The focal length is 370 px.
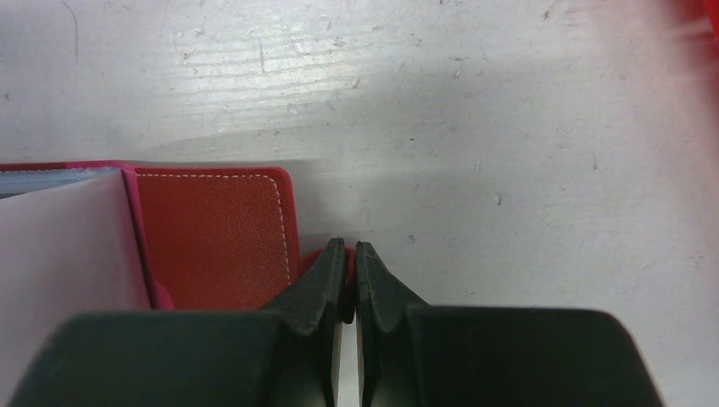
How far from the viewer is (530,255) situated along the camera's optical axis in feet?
0.503

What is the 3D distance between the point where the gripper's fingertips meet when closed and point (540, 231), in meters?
0.079

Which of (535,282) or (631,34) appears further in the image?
(535,282)

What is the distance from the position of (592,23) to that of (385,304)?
0.412ft

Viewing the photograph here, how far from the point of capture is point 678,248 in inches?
5.96

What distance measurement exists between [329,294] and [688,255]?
157 mm

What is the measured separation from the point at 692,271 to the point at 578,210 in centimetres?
5.9

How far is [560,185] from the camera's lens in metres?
0.145

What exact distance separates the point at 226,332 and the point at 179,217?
0.125m

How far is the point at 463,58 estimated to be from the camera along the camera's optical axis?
133mm

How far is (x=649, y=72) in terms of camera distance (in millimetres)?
133

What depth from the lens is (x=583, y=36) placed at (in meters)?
0.131

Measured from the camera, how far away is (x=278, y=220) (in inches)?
5.61

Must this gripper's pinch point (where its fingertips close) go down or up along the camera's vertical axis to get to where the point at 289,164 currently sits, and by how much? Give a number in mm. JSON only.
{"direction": "up", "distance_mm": 33}

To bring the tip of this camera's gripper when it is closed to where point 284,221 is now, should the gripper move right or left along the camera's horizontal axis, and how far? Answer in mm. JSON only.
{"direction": "left", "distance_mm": 25}

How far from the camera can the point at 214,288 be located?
0.496 ft

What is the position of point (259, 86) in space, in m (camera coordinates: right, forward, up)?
(-0.036, 0.137, 0.043)

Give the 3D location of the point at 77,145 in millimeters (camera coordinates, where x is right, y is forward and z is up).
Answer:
(-110, 144, 23)

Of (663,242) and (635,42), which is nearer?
(635,42)

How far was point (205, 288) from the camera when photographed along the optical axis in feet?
0.497

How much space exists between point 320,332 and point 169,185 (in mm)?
99

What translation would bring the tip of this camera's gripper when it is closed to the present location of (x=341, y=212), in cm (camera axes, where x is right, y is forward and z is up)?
(-0.3, 0.0, 1.4)

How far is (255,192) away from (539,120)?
111mm

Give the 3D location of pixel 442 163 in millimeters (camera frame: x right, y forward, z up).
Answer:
(33, 144, 15)
